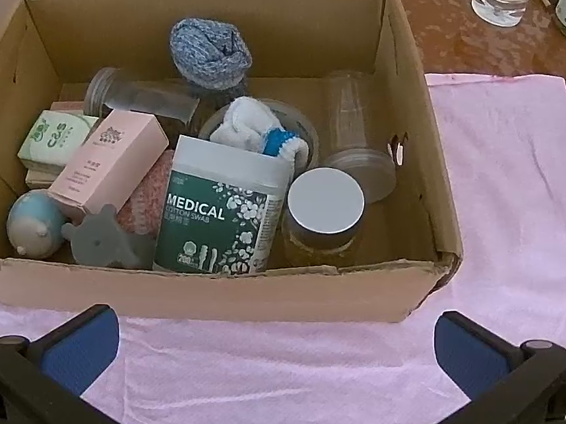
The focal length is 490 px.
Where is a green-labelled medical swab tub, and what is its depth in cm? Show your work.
Position in the image: (223, 209)
Edges: (165, 201), (276, 228)
Apparent span = sqrt((276 - 165)**2 + (228 - 201)**2) = 114 px
True span ~ 6.3 cm
Depth = focal length * true span / apparent span = 490 * 6.3 / 114 = 27.1 cm
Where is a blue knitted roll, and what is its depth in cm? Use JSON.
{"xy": [210, 51], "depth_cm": 32.5}
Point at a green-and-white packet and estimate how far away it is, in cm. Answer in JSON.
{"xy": [58, 136], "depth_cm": 32.4}
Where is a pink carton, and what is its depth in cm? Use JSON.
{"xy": [114, 159], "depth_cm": 28.8}
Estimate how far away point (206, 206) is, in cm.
25.9
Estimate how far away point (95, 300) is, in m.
0.263
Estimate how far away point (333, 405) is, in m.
0.278
